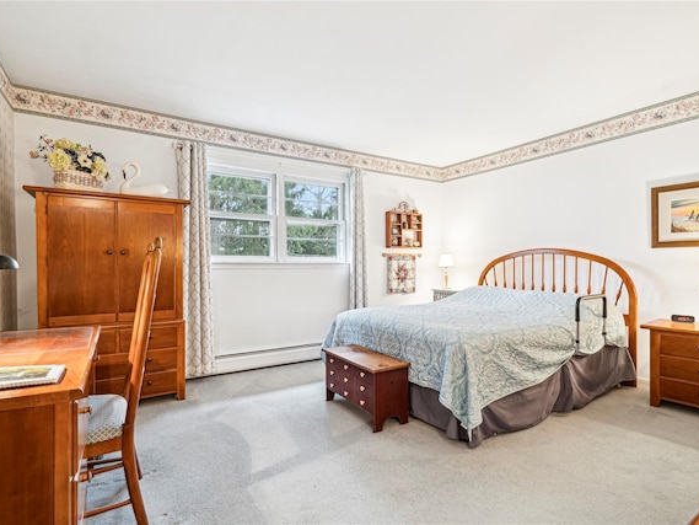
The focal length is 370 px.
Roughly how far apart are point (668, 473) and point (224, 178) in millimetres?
4312

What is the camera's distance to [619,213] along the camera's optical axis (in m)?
3.81

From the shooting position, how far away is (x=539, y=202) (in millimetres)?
4504

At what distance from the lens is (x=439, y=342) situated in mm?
2585

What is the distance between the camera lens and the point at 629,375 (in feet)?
11.7

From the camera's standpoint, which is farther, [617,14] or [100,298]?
[100,298]

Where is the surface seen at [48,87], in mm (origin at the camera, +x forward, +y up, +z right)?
(3077, 1462, -2525)

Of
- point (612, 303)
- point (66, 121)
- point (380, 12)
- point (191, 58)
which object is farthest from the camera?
point (612, 303)

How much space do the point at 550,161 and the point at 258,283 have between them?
12.0 ft

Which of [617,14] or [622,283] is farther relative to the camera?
[622,283]

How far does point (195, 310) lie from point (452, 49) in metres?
3.16

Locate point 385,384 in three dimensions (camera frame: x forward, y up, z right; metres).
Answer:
(2.65, -0.86, 0.25)

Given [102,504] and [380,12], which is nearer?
[102,504]

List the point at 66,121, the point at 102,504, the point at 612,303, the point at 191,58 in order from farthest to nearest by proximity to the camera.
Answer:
the point at 612,303 → the point at 66,121 → the point at 191,58 → the point at 102,504

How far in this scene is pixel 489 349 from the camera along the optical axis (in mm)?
2568

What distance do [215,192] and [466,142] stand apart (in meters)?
2.99

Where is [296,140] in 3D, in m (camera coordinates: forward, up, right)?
(4.46, 1.45, -0.63)

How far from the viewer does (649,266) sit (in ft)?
11.8

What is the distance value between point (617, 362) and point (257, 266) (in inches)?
145

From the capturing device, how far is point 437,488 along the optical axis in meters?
1.97

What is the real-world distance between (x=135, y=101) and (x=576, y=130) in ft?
14.7

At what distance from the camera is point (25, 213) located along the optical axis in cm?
308

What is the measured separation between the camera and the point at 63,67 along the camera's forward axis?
2.75m
